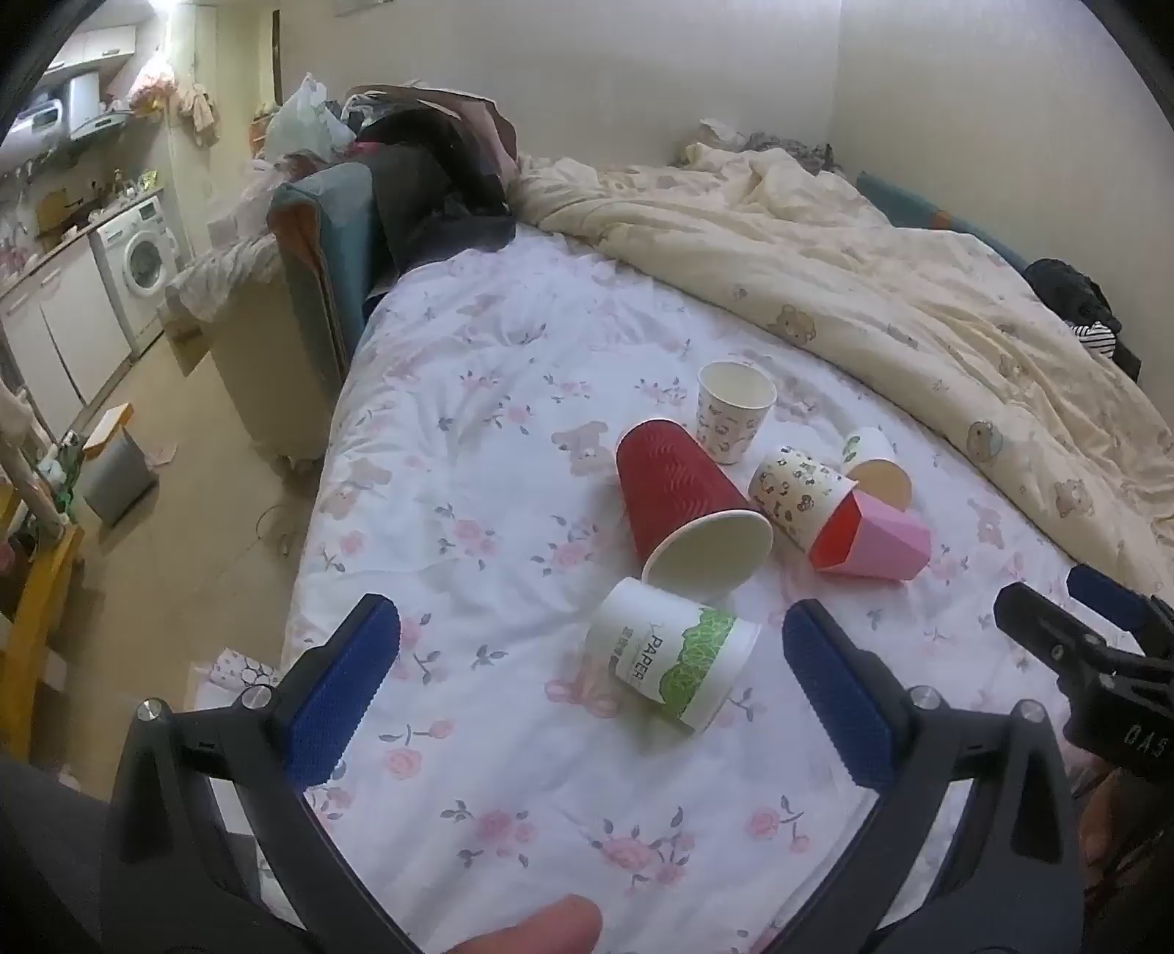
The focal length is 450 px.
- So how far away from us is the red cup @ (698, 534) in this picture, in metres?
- 0.258 metres
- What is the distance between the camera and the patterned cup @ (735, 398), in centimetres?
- 36.1 centimetres
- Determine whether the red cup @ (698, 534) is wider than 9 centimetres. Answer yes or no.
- No
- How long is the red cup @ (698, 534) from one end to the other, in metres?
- 0.131 metres
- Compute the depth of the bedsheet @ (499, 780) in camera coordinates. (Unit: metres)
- 0.198 metres
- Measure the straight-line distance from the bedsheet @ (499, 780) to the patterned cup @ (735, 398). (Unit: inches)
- 12.9 inches
